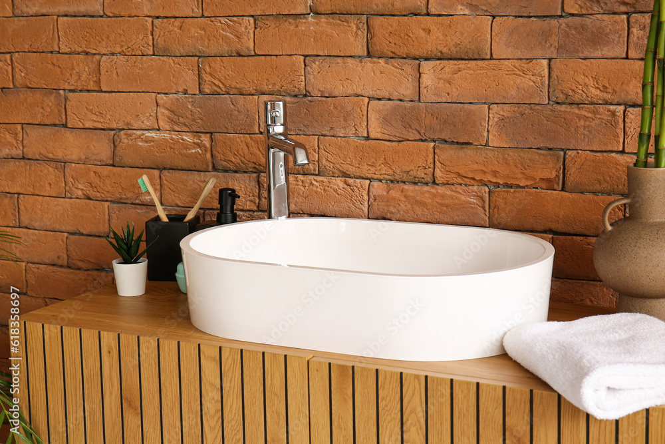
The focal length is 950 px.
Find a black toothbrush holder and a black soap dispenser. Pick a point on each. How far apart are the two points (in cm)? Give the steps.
Black toothbrush holder: at (166, 245), depth ≈ 155.3 cm
Black soap dispenser: at (223, 210), depth ≈ 155.3 cm
Gap across the image ≈ 10.9 cm
Depth gap = 155.3 − 155.3 = 0.0 cm
Straight-line distance = √(gap across the image² + depth gap²) = √(10.9² + 0.0²) = 10.9 cm
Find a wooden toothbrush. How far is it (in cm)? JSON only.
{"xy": [149, 189], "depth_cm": 158.6}
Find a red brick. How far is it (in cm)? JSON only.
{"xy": [556, 127], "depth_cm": 145.2}
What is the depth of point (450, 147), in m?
1.521
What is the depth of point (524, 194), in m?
1.487
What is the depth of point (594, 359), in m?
1.111
